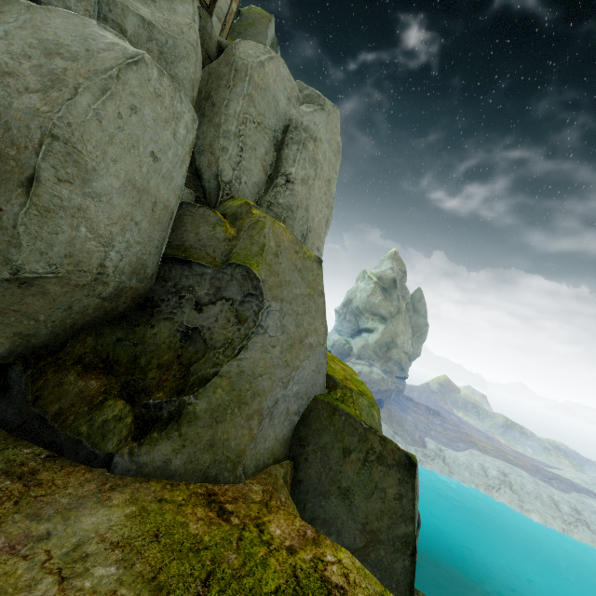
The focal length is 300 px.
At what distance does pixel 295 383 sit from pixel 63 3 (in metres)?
9.87

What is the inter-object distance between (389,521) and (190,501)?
527 cm

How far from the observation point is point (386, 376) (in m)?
49.0

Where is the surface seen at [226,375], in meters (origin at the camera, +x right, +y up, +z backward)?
(-1.66, -1.82, -6.96)

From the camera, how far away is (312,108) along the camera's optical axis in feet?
46.5

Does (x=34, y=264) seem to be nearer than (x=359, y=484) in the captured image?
Yes

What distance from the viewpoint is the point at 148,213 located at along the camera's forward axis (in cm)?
659

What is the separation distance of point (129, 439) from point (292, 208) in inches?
401

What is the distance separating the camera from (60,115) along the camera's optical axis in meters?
4.60

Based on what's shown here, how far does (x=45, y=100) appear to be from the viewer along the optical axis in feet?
15.3

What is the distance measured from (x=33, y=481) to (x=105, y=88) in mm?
6474

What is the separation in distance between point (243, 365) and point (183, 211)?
4546mm

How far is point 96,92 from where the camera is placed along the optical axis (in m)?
4.94

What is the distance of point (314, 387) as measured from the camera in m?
8.95

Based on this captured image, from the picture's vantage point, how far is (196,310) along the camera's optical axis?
7.68 meters

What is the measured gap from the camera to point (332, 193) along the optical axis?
53.2 ft

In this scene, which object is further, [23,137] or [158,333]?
[158,333]

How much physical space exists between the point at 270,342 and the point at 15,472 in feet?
16.9

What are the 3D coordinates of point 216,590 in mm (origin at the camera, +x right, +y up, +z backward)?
(-1059, -3805, -3871)

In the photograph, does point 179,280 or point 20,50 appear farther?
point 179,280

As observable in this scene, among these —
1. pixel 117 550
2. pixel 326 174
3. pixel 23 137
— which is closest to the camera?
pixel 117 550

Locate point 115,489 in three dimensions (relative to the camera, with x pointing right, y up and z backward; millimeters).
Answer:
(-3070, -3211, -5000)

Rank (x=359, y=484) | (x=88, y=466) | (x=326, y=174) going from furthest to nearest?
(x=326, y=174) → (x=359, y=484) → (x=88, y=466)
